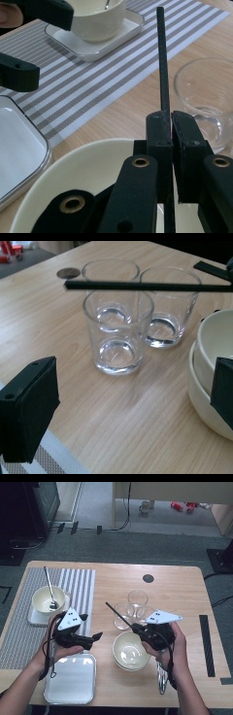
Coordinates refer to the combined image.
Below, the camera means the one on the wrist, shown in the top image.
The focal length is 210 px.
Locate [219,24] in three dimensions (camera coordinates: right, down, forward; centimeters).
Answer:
(19.3, -17.3, 36.9)

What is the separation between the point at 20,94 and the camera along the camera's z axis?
34.8 cm

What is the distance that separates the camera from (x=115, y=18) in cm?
34.8

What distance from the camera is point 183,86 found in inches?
8.30

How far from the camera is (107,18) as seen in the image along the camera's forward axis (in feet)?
1.103

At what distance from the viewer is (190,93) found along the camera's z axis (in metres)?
0.227

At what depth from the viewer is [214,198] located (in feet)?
0.194

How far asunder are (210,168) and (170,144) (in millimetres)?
17

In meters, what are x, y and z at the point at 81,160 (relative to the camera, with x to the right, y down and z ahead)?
(-0.025, 0.033, 0.162)

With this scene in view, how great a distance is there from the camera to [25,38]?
44.9cm

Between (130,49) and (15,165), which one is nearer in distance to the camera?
(15,165)

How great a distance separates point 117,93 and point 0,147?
164 mm

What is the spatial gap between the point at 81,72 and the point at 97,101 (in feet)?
0.239

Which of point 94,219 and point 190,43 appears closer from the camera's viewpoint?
point 94,219

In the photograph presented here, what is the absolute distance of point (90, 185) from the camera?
0.180m

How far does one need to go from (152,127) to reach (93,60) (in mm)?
295

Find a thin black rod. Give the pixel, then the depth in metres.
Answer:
[162, 62], 0.129 metres

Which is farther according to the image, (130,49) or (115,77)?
(130,49)
